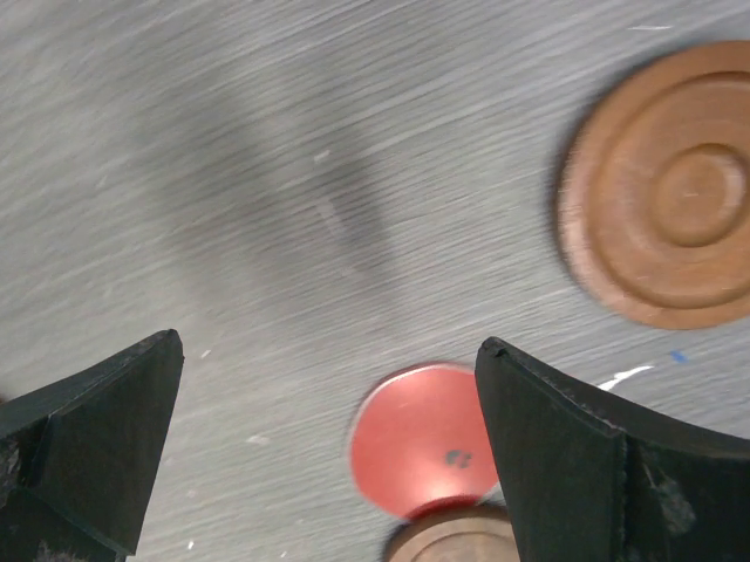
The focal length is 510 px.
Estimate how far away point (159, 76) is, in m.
0.198
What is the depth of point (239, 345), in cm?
23.1
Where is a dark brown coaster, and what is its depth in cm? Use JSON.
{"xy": [464, 533], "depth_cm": 24.6}
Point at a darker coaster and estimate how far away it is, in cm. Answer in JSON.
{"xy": [699, 198], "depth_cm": 19.7}
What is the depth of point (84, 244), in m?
0.220
